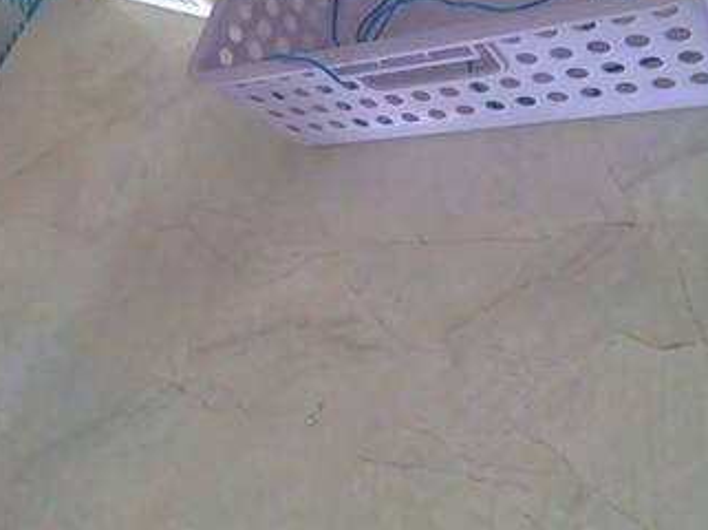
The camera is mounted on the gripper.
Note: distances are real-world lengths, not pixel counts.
distance from the point at <362, 511> to the point at <545, 195> is roughly 6 inches
The point at <164, 12> sits deeper in the scene than the point at <362, 511>, by 11 inches.
The point at <545, 195> has a depth from the camera of 15 inches.
The camera is separated from the point at <594, 91> by 14 inches.
Seen from the camera, the point at <649, 299> lies at a depth of 13 inches.
The distance between the lens and the point at <120, 398> is 19 inches.
